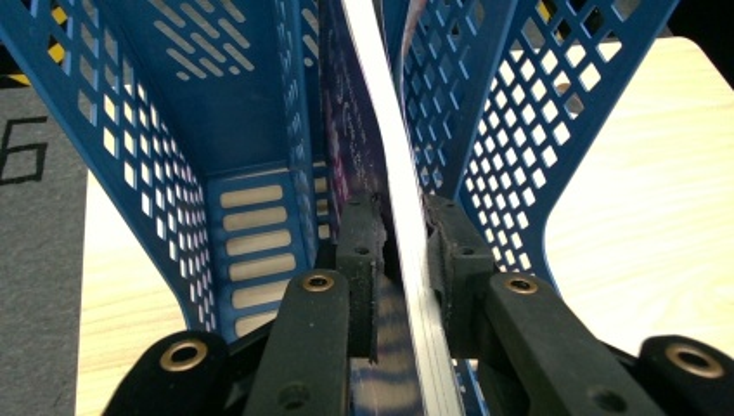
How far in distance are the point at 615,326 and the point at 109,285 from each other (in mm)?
462

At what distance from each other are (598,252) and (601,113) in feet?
0.756

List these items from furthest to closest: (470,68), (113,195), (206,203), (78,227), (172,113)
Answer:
(78,227) → (206,203) → (172,113) → (470,68) → (113,195)

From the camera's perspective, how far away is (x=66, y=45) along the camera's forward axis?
13.9cm

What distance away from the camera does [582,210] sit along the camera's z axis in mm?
405

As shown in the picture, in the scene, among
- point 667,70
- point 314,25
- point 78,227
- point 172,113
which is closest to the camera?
point 314,25

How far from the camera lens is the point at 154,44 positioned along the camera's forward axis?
0.218 metres

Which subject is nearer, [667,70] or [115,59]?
[115,59]

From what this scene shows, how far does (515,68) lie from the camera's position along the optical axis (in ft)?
0.890

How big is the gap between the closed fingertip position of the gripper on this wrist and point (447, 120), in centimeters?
12.2

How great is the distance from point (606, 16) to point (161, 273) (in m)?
0.271

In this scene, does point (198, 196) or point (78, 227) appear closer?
point (198, 196)

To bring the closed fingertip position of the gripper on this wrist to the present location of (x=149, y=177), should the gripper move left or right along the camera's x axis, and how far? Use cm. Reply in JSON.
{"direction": "left", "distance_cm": 12.9}

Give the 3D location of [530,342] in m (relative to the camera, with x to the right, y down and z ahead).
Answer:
(0.025, 0.021, 0.058)

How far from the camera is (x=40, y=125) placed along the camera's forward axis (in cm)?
105.2

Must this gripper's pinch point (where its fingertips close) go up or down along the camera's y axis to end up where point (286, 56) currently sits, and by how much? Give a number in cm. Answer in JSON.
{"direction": "up", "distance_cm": 8.3}

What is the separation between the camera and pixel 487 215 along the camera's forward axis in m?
0.345

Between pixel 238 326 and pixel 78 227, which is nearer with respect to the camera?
pixel 238 326

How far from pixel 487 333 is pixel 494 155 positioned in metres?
0.265

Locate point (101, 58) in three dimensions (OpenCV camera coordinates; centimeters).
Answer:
(-11.9, -6.7, 16.7)

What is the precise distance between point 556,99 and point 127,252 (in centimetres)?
36.4

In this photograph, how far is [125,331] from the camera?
0.307 metres

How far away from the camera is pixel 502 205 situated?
0.378m

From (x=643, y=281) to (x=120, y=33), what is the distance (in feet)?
1.576

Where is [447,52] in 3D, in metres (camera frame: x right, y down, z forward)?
(0.043, -0.082, 0.198)

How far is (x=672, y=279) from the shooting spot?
385mm

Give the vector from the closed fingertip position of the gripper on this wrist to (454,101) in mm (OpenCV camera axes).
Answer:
(37, -65, 88)
